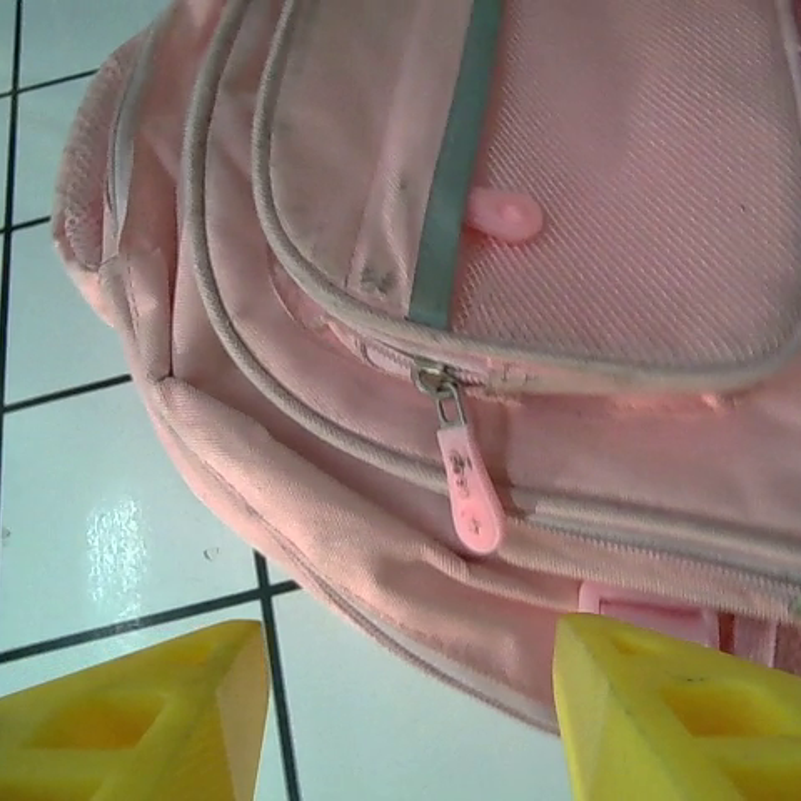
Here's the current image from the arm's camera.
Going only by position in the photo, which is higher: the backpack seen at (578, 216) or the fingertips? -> the backpack seen at (578, 216)
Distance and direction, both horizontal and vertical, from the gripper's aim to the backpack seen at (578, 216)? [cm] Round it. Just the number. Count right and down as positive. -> [+5, -4]
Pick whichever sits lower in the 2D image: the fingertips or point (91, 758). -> point (91, 758)
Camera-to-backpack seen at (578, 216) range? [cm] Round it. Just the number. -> 17
